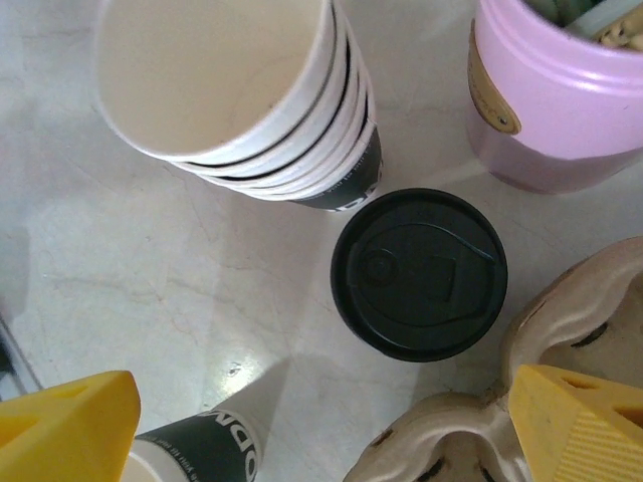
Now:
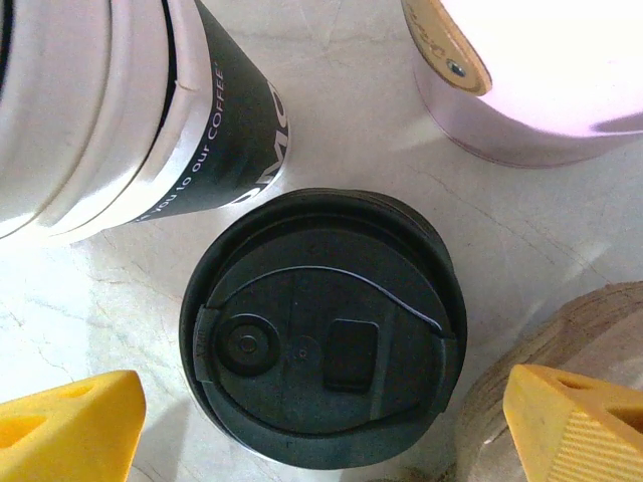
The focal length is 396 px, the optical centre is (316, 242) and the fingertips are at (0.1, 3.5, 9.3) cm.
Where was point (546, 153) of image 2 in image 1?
[557, 177]
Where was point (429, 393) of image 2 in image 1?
[486, 302]
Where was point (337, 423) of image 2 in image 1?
[430, 319]
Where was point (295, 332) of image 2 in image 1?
[407, 260]
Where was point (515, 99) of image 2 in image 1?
[533, 136]
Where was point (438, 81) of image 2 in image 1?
[489, 131]
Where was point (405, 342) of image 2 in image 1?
[471, 271]
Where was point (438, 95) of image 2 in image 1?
[486, 141]
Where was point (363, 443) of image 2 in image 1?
[445, 332]
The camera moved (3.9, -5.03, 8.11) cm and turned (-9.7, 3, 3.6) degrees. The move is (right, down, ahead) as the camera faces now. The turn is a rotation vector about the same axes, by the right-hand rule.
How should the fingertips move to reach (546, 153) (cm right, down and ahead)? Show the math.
Same point in image 1: (557, 177)
Lens distortion: small
Without the rotation = (557, 177) rotated by (9.7, -3, -3.6) degrees = (533, 94)
Disparity in y = 94 - 153 = -59 px
Pixels from centre = 94 - 242 = -148 px
Depth = (focal length × move down - pixels from centre × move ahead) / disparity = (396 × (-5.03) - (-148) × 8.11) / (-59) = (-1991.88 - (-1200.28)) / (-59) = -791.6 / (-59) = 13.4 cm
Right of the camera = (x - centre x) × depth / focal length = (546 - 316) × 13.4 / 396 = 7.8 cm
Down from the camera = (y - centre y) × depth / focal length = (153 - 242) × 13.4 / 396 = -3.0 cm
Offset = (right, down, depth) - fingertips = (7.8, -3.0, 13.4) - (0.1, 3.5, 9.3) = (7.7, -6.5, 4.1) cm
Between the fingers? no
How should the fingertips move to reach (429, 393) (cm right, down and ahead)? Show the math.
Same point in image 1: (486, 302)
Lens distortion: small
Without the rotation = (486, 302) rotated by (9.7, -3, -3.6) degrees = (462, 224)
Disparity in y = 224 - 393 = -169 px
Pixels from centre = 224 - 242 = -18 px
Depth = (focal length × move down - pixels from centre × move ahead) / disparity = (396 × (-5.03) - (-18) × 8.11) / (-169) = (-1991.88 - (-145.98)) / (-169) = -1845.9 / (-169) = 10.9 cm
Right of the camera = (x - centre x) × depth / focal length = (429 - 316) × 10.9 / 396 = 3.1 cm
Down from the camera = (y - centre y) × depth / focal length = (393 - 242) × 10.9 / 396 = 4.2 cm
Offset = (right, down, depth) - fingertips = (3.1, 4.2, 10.9) - (0.1, 3.5, 9.3) = (3.0, 0.7, 1.6) cm
Between the fingers? maybe
